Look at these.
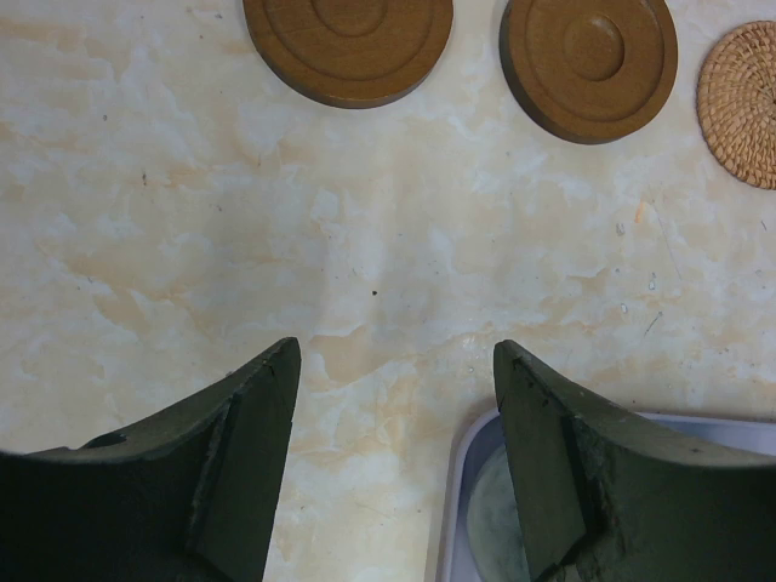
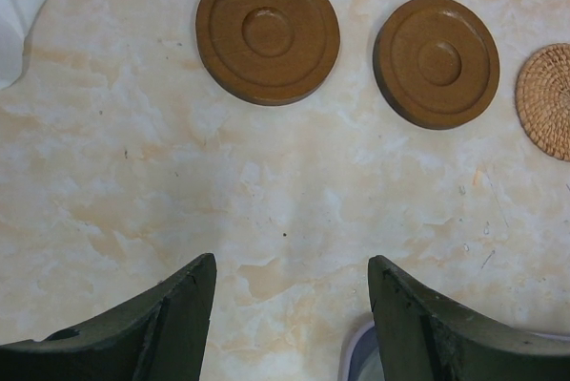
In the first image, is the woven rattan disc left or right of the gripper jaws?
Right
